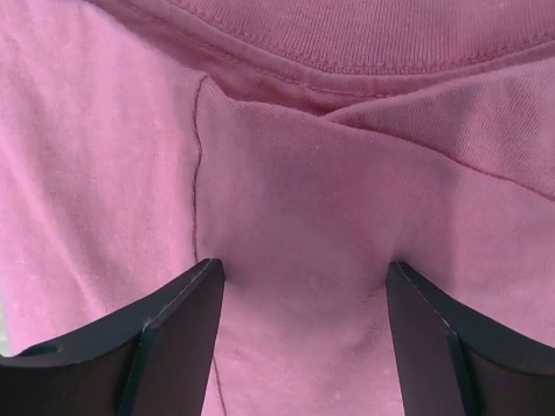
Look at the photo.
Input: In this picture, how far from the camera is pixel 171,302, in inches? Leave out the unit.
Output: 4.1
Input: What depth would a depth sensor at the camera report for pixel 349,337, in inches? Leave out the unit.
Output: 6.0
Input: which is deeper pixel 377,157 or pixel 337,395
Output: pixel 337,395
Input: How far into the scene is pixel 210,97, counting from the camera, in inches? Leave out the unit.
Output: 5.4
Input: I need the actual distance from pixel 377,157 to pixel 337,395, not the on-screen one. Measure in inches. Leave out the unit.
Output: 3.5
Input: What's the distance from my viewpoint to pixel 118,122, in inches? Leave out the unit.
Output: 5.9
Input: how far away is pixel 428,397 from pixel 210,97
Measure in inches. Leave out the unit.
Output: 3.9
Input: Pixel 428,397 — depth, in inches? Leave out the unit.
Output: 3.7
